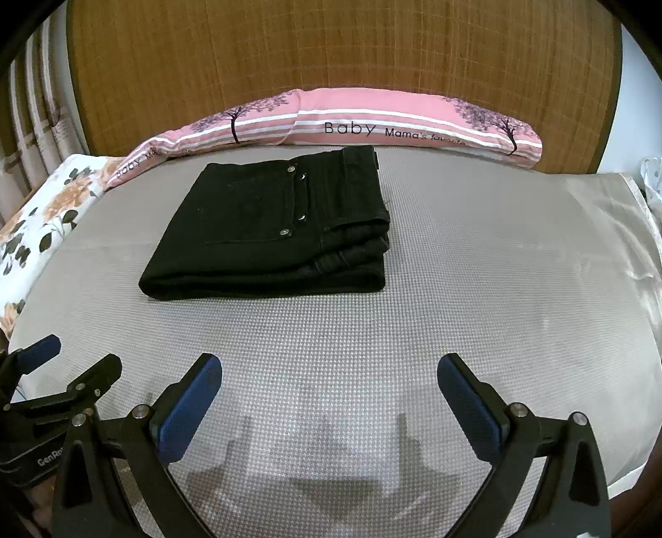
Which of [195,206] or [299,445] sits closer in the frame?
[299,445]

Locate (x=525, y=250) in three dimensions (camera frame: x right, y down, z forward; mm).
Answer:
(252, -27, 267)

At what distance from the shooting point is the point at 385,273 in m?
0.250

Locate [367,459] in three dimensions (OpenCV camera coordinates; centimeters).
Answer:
(2.5, 13.0, 14.1)

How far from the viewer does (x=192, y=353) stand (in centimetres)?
19.8

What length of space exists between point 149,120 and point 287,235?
2.660 ft

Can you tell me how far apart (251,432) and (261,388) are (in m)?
0.037

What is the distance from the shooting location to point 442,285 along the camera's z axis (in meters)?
0.238

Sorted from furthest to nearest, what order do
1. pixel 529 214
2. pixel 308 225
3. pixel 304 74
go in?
pixel 304 74, pixel 529 214, pixel 308 225

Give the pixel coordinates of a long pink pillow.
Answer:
(374, 122)

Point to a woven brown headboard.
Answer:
[332, 51]

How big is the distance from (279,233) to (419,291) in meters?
0.145

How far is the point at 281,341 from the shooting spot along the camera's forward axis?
0.207 metres

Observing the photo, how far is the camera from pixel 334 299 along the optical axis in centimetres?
23.3

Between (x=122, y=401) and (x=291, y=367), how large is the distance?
17.6 centimetres

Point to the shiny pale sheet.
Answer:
(617,223)

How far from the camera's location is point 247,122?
443 mm

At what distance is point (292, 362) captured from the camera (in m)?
0.194

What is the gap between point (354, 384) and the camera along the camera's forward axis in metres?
0.180

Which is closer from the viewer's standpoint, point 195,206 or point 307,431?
point 307,431
